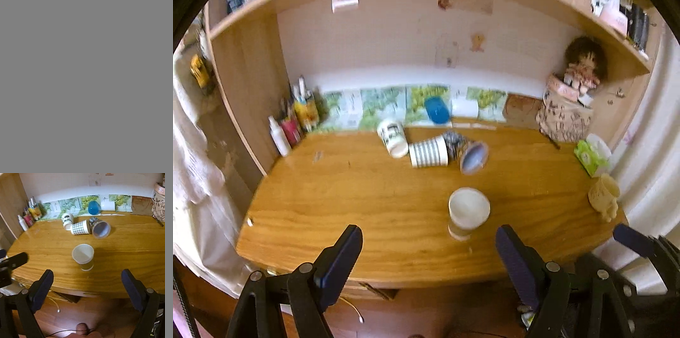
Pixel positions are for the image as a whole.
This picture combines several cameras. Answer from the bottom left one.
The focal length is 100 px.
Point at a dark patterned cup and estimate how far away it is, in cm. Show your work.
Pixel: (100, 228)
Edge pixels: (89, 224), (109, 233)
Span in the image = √((109 − 89)² + (233 − 224)²) = 22 px
Real span ≈ 10.1 cm
Depth = focal length × real span ÷ span in the image = 100 × 10.1 ÷ 22 = 45.9 cm
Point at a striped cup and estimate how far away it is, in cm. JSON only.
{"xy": [80, 228], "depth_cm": 47.3}
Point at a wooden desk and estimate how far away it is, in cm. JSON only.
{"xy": [134, 252], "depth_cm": 39.6}
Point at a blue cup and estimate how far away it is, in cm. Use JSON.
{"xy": [93, 207], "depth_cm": 61.2}
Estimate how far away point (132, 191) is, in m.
0.543
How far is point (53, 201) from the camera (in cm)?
68.5
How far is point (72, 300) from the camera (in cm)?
81.5
